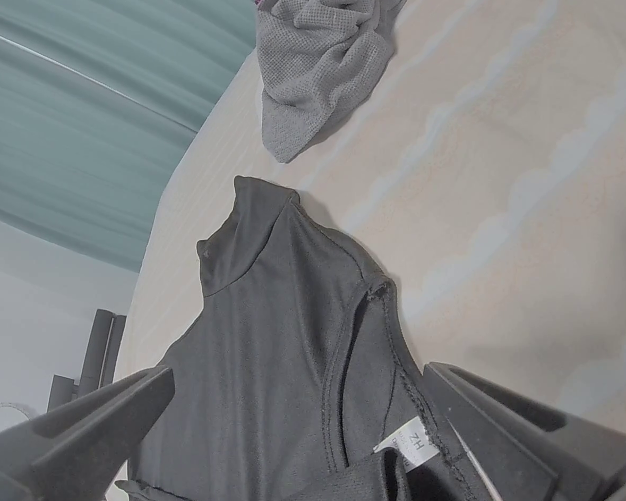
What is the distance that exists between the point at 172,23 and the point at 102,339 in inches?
86.44

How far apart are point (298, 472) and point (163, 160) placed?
6.110ft

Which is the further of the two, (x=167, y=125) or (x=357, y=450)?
(x=167, y=125)

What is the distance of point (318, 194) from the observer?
23.7 centimetres

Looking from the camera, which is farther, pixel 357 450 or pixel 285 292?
pixel 285 292

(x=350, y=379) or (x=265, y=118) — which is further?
(x=265, y=118)

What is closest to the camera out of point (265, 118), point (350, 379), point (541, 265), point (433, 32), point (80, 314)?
point (541, 265)

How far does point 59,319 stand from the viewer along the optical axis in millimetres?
1596

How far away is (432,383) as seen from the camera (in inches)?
3.50

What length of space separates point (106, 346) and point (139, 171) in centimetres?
136.5

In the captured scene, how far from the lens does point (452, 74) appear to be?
162mm

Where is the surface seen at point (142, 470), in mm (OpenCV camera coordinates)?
(-271, 367, 329)

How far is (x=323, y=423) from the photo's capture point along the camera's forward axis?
0.149 metres

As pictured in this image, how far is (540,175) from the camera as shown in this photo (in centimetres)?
10.7

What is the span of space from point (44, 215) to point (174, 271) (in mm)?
2147

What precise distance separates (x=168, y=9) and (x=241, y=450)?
1635 mm

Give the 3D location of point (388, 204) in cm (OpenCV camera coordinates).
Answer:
(5.0, -3.0, 17.6)

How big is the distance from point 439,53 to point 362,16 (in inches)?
3.37

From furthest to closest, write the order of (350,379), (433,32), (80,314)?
(80,314)
(433,32)
(350,379)

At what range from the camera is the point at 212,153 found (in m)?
0.638

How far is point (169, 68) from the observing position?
1.150 metres

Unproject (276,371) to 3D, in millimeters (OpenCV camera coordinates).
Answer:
(-27, 91, 197)

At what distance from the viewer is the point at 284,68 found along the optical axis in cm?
24.0
